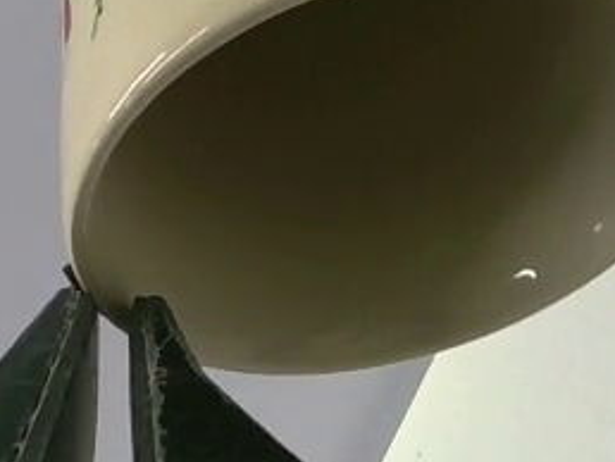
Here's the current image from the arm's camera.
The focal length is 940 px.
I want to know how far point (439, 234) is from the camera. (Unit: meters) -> It's roughly 0.181 meters from the lens.
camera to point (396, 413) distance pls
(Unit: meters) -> Around 0.659 meters.
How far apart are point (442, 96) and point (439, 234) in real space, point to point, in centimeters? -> About 2.6 centimeters, straight-line.
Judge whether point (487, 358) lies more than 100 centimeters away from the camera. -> Nope.
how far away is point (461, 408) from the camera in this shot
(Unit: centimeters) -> Roughly 58.8 centimeters.
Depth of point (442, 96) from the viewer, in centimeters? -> About 18.3 centimeters.
